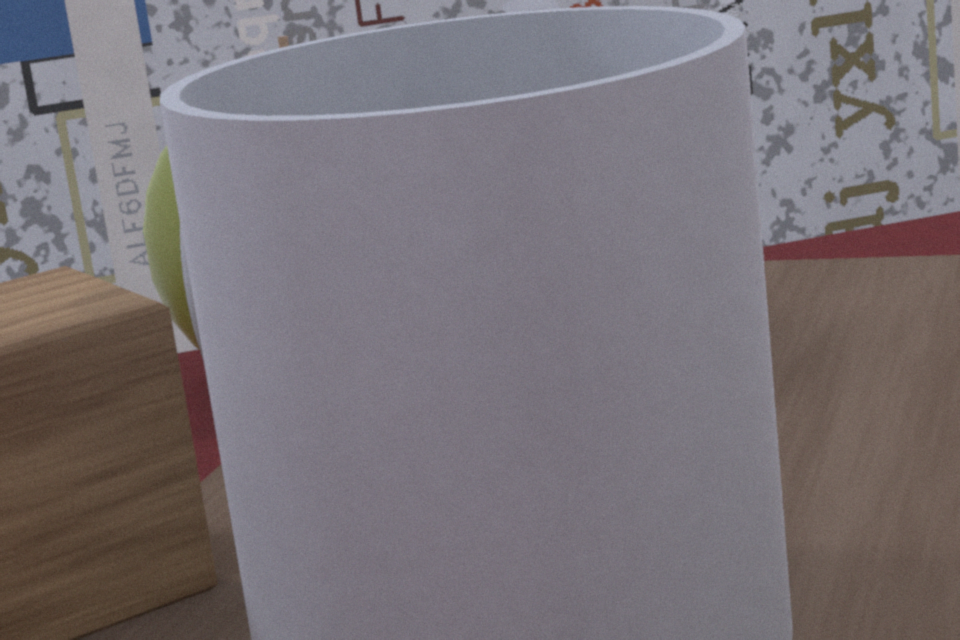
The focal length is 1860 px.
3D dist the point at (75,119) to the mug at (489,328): 20.5 inches
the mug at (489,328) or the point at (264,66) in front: the mug at (489,328)
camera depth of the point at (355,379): 10.3 inches
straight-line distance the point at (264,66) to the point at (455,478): 3.6 inches
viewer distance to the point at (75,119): 29.3 inches
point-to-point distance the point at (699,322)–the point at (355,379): 2.0 inches
